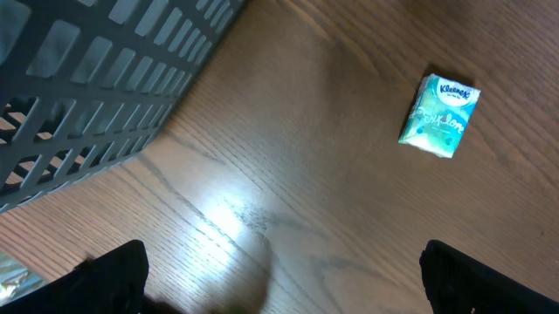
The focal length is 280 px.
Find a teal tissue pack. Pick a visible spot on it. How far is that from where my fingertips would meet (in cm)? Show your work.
Where the fingertips would meet: at (278, 258), depth ≈ 9.5 cm
Teal tissue pack: at (443, 108), depth ≈ 28.1 cm
Ahead = object depth - fingertip depth = 28.1 - 9.5 = 18.6 cm
Right of the fingertips ≈ 16.2 cm
Down from the fingertips ≈ -8.3 cm
Distance = √(ahead² + right² + down²) = √(18.6² + 16.2² + (-8.3)²) = 26.0 cm
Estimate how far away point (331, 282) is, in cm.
33.9
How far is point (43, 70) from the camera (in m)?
0.122
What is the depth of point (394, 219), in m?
0.327
